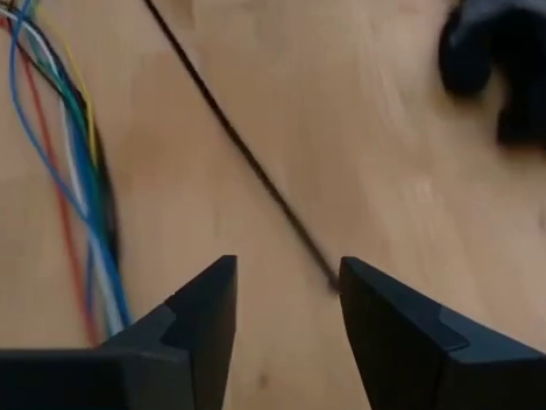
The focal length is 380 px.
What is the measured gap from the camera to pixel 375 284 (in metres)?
0.085

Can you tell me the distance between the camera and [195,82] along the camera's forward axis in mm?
245

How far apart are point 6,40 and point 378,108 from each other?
25.6cm

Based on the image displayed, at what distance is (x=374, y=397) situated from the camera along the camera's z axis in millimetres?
84

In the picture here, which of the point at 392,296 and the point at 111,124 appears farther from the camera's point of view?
the point at 111,124

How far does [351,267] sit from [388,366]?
2.7 cm

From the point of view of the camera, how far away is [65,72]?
236 mm

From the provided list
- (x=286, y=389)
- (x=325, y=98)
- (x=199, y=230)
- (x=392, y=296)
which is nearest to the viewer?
(x=392, y=296)

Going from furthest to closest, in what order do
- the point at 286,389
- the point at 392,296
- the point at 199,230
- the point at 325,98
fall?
the point at 325,98
the point at 199,230
the point at 286,389
the point at 392,296

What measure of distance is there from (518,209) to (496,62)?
113mm

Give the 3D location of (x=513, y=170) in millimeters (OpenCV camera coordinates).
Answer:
(147, -21, 238)

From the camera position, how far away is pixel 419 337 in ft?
0.212

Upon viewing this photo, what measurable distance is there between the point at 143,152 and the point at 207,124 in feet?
0.139

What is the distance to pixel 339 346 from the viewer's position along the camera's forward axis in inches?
7.02

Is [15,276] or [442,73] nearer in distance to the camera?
[15,276]

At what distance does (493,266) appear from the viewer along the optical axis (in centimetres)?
20.6

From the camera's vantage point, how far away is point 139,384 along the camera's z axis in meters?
0.040

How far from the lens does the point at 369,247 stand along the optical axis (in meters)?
0.204

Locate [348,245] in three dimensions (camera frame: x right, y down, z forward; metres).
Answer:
(0.040, 0.021, 0.203)

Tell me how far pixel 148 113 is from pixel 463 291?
204 mm

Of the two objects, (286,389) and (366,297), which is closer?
(366,297)

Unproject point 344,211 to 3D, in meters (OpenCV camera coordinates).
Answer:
(0.039, 0.004, 0.212)

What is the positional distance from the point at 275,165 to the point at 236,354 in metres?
0.105
